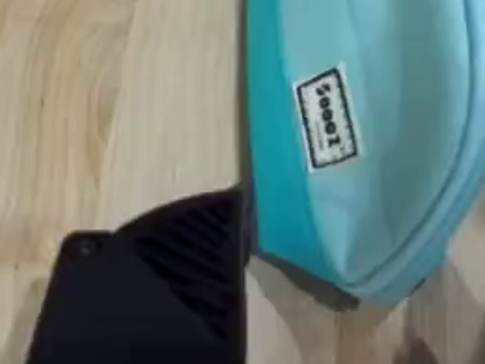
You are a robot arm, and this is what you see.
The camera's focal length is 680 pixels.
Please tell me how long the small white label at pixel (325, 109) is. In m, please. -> 0.032m
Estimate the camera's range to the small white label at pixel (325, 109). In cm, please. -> 23.0cm
